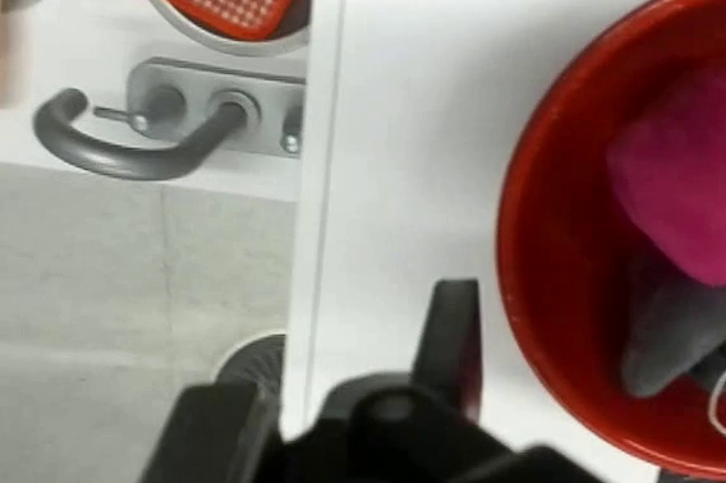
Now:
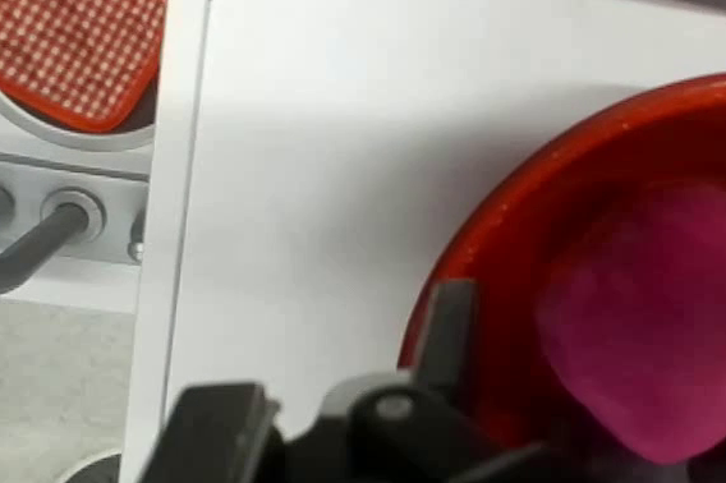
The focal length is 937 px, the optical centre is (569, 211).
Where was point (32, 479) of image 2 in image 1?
[201, 355]
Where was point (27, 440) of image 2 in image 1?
[197, 322]
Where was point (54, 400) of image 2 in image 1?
[218, 287]
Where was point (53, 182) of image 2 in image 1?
[216, 84]
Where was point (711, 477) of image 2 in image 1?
out of view
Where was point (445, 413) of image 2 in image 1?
on the gripper
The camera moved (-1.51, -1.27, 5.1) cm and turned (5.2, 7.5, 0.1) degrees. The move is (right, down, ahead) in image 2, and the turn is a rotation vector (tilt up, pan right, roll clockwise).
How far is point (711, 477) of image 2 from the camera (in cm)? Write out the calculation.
Same point in image 1: out of view, so can't triangulate
Depth by eye ≈ 23.6 cm
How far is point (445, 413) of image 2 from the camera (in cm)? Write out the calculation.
Same point in image 1: it moves with the camera, so can't triangulate
Depth by eye ≈ 11.4 cm
